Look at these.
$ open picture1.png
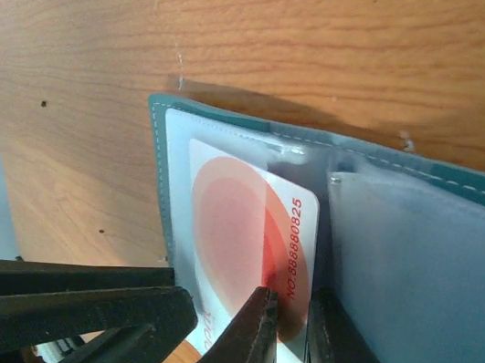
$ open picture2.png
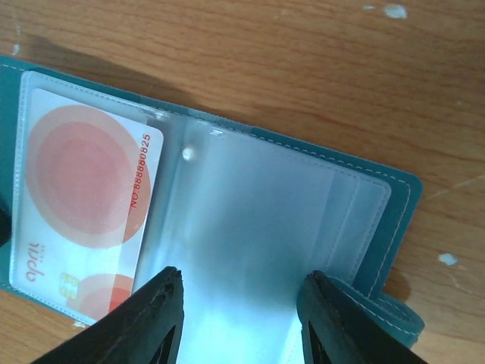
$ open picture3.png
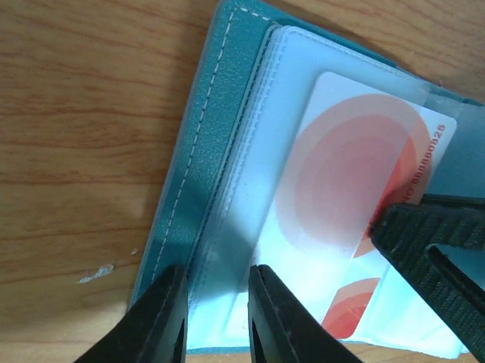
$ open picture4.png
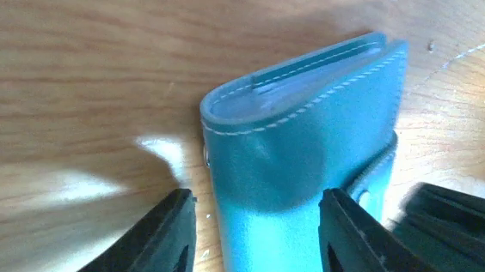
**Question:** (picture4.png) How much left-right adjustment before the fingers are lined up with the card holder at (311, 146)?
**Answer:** 0.014 meters right

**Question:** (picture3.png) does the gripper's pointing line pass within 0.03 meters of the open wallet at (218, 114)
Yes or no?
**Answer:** no

